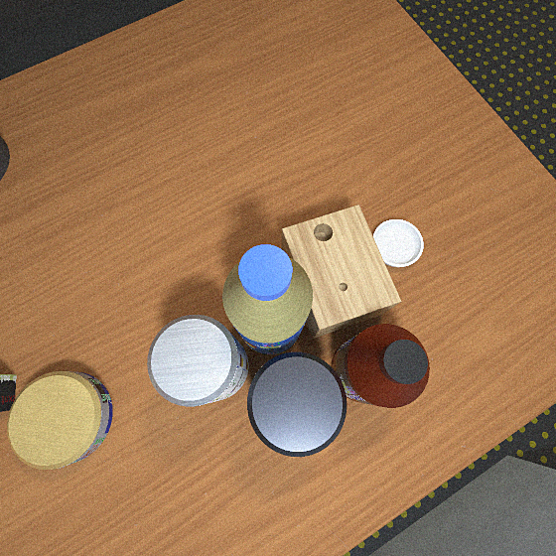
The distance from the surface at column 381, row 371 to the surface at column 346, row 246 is 12.9 centimetres.
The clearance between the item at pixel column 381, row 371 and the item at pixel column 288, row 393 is 0.9 centimetres.
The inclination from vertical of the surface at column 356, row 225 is 90 degrees.
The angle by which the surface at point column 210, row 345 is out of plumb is 90 degrees.
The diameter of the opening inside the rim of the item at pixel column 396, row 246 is 5.0 centimetres.
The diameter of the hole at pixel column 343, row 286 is 0.8 centimetres.
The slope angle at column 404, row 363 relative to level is 0 degrees.
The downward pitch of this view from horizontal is 74 degrees.
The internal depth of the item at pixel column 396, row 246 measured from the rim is 1.0 centimetres.
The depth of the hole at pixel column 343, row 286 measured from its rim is 0.8 centimetres.
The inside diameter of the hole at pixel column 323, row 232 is 1.8 centimetres.
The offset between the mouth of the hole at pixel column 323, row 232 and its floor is 2.2 centimetres.
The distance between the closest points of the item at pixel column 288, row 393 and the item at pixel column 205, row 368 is 1.2 centimetres.
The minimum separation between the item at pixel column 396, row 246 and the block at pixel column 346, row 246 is 1.7 centimetres.
